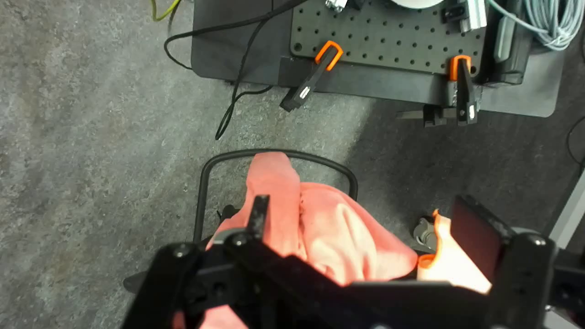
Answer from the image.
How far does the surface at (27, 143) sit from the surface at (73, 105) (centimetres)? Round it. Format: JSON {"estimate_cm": 21}
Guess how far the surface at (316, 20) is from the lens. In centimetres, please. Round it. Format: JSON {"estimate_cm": 48}
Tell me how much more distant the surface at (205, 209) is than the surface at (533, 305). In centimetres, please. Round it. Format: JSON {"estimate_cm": 121}
